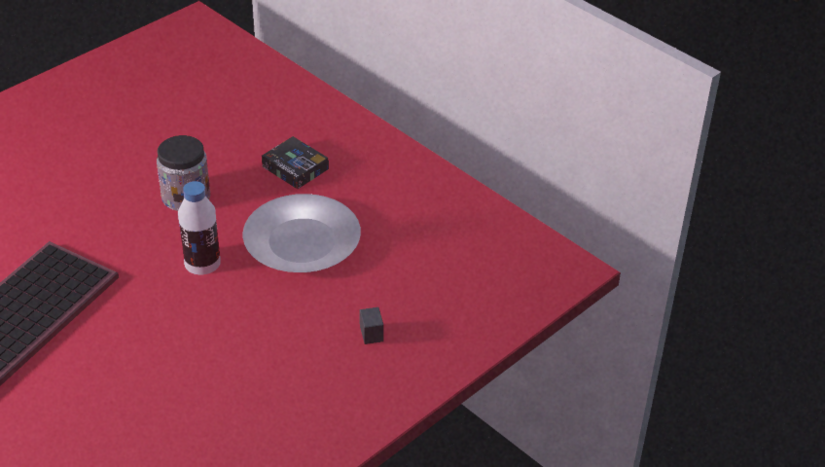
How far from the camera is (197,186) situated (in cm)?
190.1

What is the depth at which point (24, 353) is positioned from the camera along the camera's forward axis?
183.2 centimetres

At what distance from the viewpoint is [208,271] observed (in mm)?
1973

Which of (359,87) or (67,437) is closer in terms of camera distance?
(67,437)

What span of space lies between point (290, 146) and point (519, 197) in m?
0.41

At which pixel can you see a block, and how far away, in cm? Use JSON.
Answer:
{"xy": [372, 325], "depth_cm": 185.4}

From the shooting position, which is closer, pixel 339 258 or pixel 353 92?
pixel 339 258

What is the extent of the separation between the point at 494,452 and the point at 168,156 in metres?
1.01

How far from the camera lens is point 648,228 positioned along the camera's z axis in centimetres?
210.5

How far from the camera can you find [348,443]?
5.727 ft

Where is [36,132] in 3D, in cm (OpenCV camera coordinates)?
(-61.5, -16.5, 221.4)

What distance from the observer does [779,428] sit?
8.989 ft

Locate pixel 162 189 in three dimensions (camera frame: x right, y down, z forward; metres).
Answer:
(-0.379, -0.067, 2.056)

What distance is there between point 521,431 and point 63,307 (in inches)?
42.22

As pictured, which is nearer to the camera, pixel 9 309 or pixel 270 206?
pixel 9 309

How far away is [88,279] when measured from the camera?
1.94m

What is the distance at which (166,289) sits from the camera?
1.95 m

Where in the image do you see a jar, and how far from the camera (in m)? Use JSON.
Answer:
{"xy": [181, 168], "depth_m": 2.016}

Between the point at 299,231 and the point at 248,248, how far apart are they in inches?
3.64
